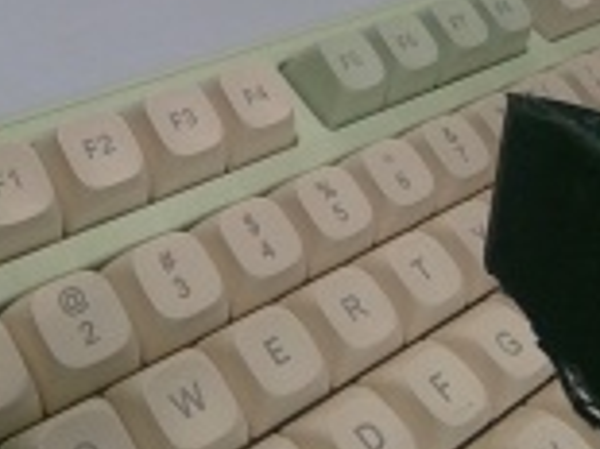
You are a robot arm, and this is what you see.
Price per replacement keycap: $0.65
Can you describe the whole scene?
A close, slightly blurry view shows part of a keyboard with cream keys and a group of green function keys in a pale green case. A dark, angular object covers part of the right side, and a plain pale surface is visible at the top left.

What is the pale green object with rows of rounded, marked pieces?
It is a computer keyboard.

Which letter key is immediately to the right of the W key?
The E key

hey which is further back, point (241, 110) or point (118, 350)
point (241, 110)

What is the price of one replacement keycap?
One replacement keycap costs $0.65.

